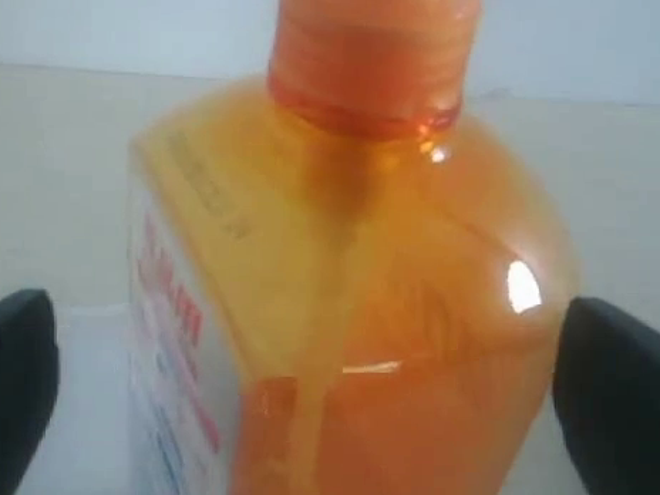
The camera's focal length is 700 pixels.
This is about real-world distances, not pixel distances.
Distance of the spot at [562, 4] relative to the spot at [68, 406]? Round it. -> About 49 cm
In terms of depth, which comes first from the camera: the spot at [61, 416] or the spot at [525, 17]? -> The spot at [61, 416]
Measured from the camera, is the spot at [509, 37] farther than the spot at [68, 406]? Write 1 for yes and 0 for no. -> 1
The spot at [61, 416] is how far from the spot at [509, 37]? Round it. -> About 46 cm
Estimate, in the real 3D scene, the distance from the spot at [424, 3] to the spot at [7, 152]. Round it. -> About 33 cm
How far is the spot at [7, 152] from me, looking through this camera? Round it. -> About 48 cm
